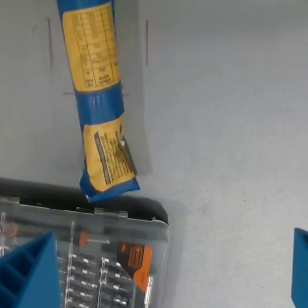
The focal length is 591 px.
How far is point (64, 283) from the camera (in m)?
0.458
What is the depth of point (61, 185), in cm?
44.8
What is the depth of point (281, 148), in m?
0.438
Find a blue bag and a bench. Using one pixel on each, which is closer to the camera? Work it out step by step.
Blue bag: at (96, 85), depth ≈ 38.3 cm
Bench: at (304, 125), depth ≈ 43.1 cm
Compare the depths: 38.3 < 43.1
Closer to the camera: blue bag
